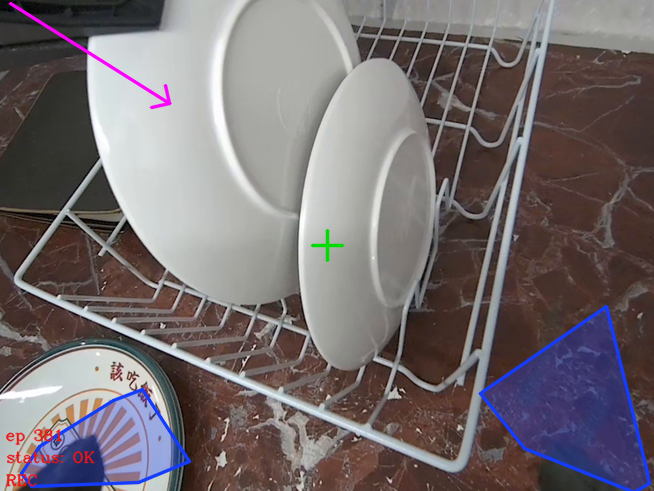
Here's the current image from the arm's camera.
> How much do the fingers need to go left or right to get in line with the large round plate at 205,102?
4.5 centimeters to the left.
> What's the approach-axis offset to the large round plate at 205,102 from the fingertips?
13.1 centimeters.
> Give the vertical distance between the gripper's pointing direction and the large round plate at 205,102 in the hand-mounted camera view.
3.8 centimeters up.
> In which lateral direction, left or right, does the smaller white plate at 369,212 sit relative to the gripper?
Right.
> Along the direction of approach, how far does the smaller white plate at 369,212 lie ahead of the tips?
15.8 centimeters.
